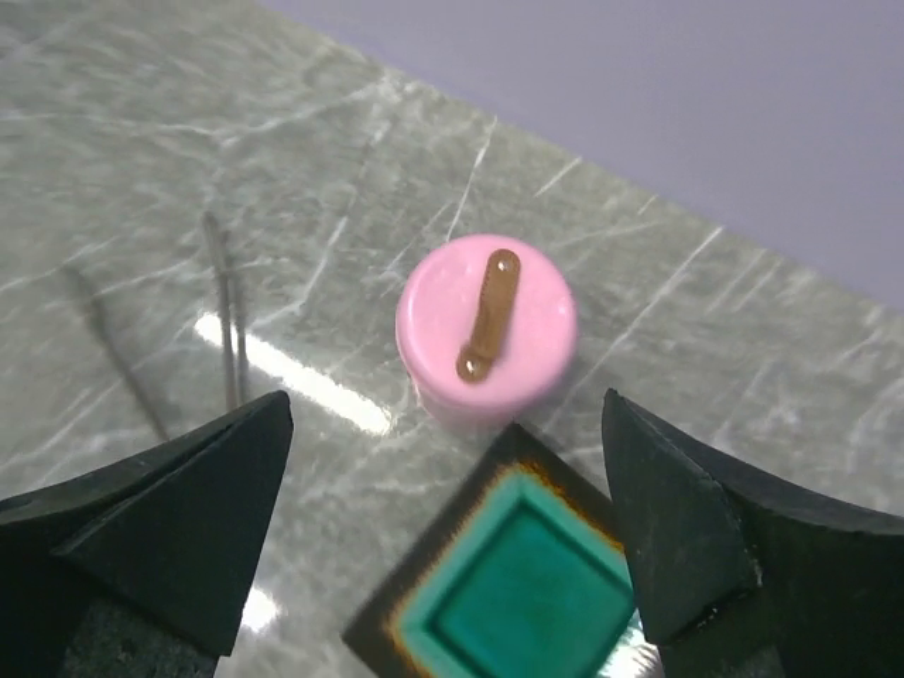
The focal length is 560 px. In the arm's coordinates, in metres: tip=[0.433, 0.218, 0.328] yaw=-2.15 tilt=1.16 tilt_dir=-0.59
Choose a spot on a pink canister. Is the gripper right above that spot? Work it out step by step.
Pink canister: pixel (441, 297)
Where the gripper would land: (447, 470)
Gap right in the picture ≈ -0.004 m
Gap up in the picture ≈ 0.090 m
Picture right, in the arm's axes = (cos(yaw), sin(yaw)) = (cos(-2.15), sin(-2.15)) = (-0.547, -0.837)
Picture up, in the arm's axes = (-sin(yaw), cos(yaw)) = (0.837, -0.547)
Move = gap right × picture right + gap up × picture up = -0.004 × (-0.547, -0.837) + 0.090 × (0.837, -0.547) = (0.078, -0.046) m
Goal = tip + move = (0.433, 0.218) + (0.078, -0.046) = (0.511, 0.172) m
Length of the move = √(0.078² + (-0.046)²) = 0.091 m
Lined up (within 0.02 m)? 0.091 ≥ 0.02, so no
